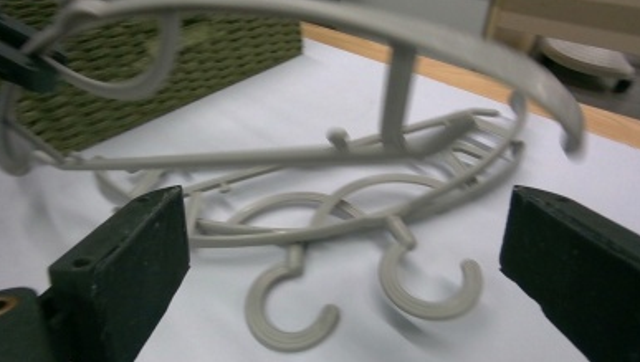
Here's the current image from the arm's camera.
Work out which of the spot at (617, 283) and the spot at (611, 104) is closer to the camera. -> That would be the spot at (617, 283).
How much distance separates the camera from the spot at (566, 172), in cm? -> The camera is 33.2 centimeters from the spot at (566, 172).
Range to the spot at (516, 222), in cm? -> Maybe 9.1 centimeters.
Are the camera and the spot at (364, 319) separated by more than 13 centimeters? -> Yep
Between the spot at (399, 222) and the spot at (334, 90), what's closest to the camera? -> The spot at (399, 222) sits closer.
How far apart are the spot at (364, 319) and the spot at (617, 283) in real space, point to point, in cm? -> Around 18.8 centimeters, point to point.
